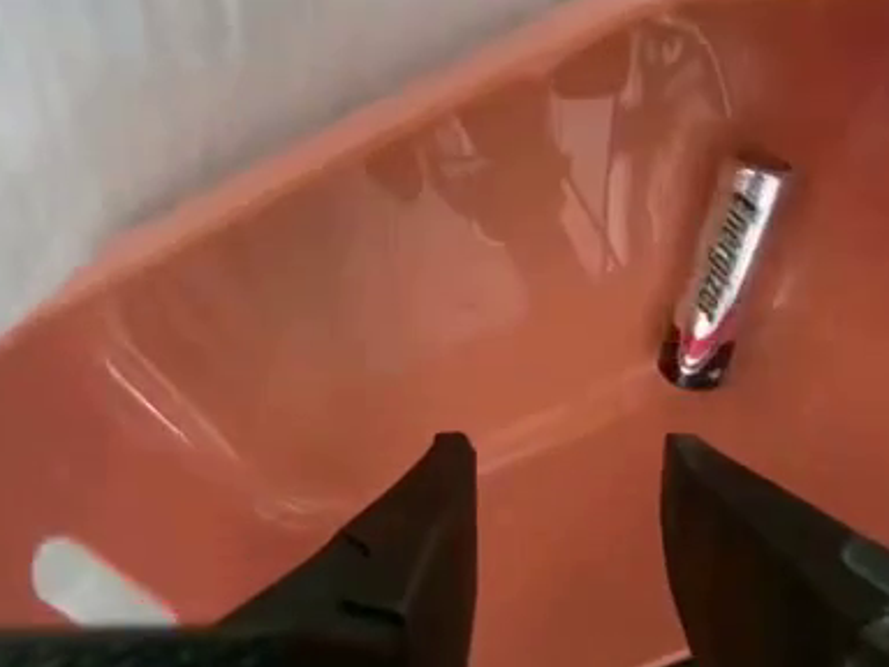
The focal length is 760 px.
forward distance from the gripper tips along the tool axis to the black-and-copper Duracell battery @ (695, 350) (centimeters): 7.0
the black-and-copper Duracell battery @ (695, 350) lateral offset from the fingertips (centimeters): right 3.2
